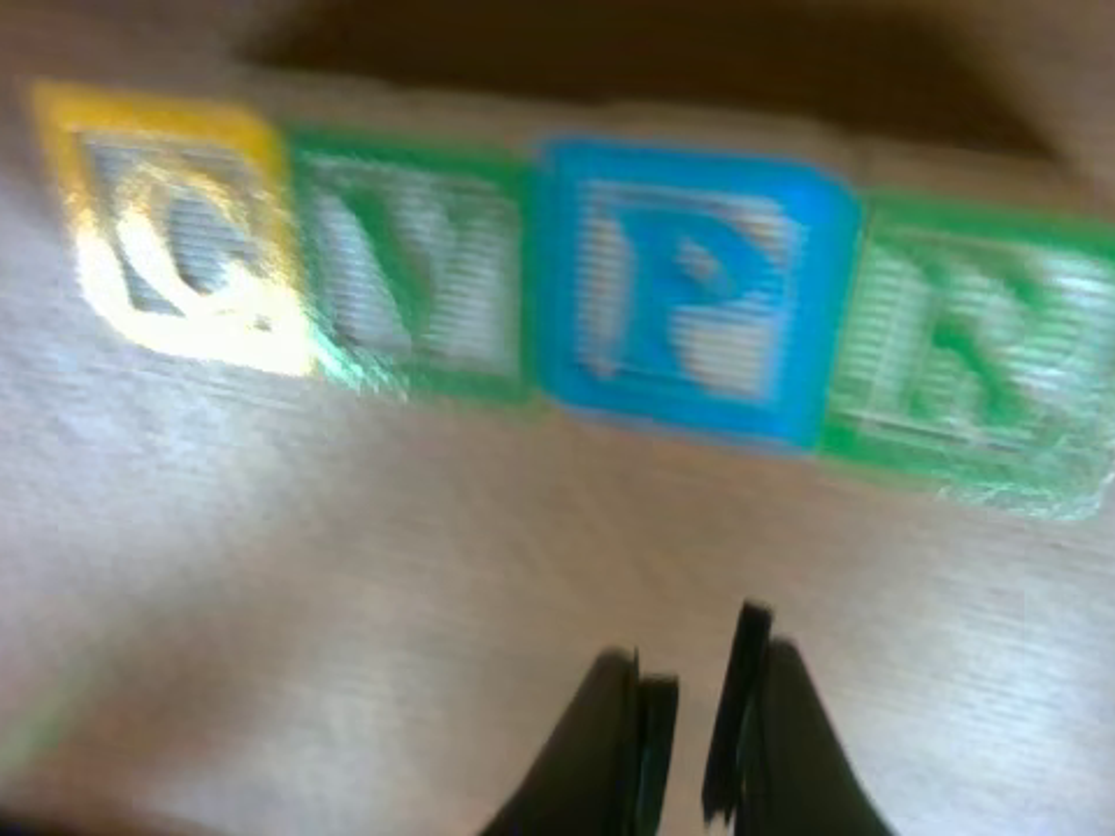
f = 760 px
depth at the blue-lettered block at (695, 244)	8 cm
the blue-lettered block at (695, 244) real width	3 cm
